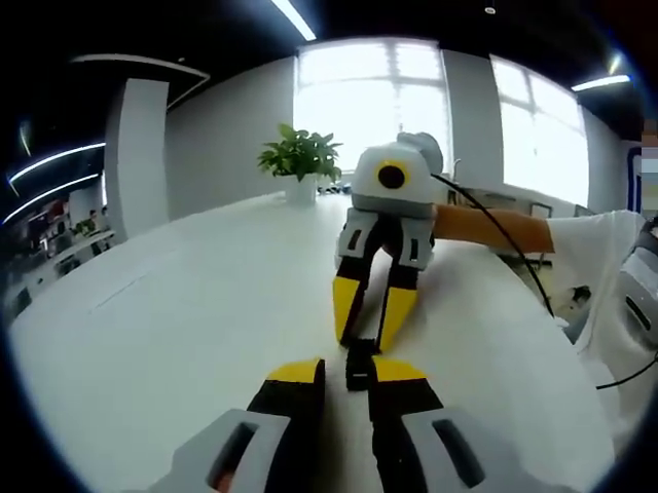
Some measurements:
Which is at less depth: the surface at (x=204, y=127) or the surface at (x=502, y=248)? Use a full sentence. Answer: Weighing the surface at (x=204, y=127) against the surface at (x=502, y=248) for camera distance, the nearer is the surface at (x=502, y=248).
What distance is the surface at (x=317, y=81) from the camera at? Use a full sentence. Answer: The camera is separated from the surface at (x=317, y=81) by 1863 mm.
Find the depth of the surface at (x=336, y=291). Tell me briefly. Answer: The depth of the surface at (x=336, y=291) is 163 mm.
Which is the far one, the surface at (x=300, y=76) or the surface at (x=318, y=224)? Use a full sentence. Answer: Comparing the surface at (x=318, y=224) and the surface at (x=300, y=76), the more distant object is the surface at (x=300, y=76).
